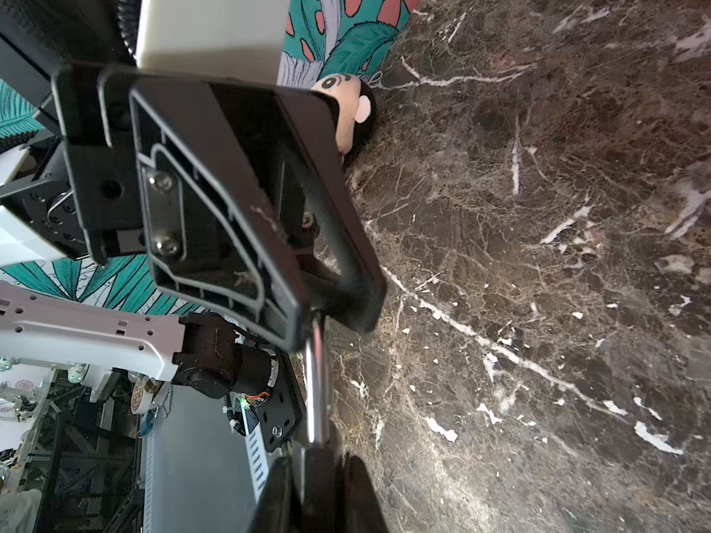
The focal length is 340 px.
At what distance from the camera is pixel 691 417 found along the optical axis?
0.210m

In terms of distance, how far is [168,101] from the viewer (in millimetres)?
87

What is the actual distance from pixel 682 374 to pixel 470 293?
0.461 ft

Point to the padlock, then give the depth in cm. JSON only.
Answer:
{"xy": [318, 388], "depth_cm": 7.9}

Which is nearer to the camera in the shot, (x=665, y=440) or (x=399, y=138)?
(x=665, y=440)

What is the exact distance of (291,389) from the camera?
43.7 centimetres

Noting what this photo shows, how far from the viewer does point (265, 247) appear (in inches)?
2.86

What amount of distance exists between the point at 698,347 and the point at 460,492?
17.5cm

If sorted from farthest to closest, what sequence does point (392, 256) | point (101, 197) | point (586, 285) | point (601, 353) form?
point (392, 256) > point (586, 285) > point (601, 353) > point (101, 197)

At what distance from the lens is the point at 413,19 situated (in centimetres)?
55.5

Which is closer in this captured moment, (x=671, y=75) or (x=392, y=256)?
(x=671, y=75)

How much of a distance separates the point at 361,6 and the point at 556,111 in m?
0.403

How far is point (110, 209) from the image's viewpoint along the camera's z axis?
10.6cm

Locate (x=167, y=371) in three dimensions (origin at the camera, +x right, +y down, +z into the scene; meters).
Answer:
(-0.219, 0.114, 0.359)

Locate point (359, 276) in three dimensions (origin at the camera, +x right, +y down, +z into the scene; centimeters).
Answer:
(0.1, 0.3, 8.0)

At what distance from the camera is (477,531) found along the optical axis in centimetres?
25.1

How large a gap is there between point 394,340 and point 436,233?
0.116 m

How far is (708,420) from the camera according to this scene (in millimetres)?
206
